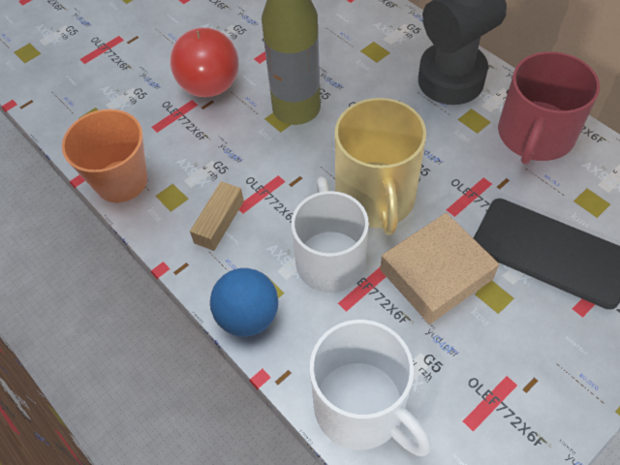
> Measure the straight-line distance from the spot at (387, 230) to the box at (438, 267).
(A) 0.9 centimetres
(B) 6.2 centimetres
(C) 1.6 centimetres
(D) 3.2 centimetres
(B) 6.2 centimetres
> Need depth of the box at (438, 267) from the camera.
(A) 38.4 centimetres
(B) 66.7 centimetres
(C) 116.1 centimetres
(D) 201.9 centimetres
(B) 66.7 centimetres
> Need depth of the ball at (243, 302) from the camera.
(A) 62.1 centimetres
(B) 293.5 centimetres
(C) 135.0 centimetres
(A) 62.1 centimetres
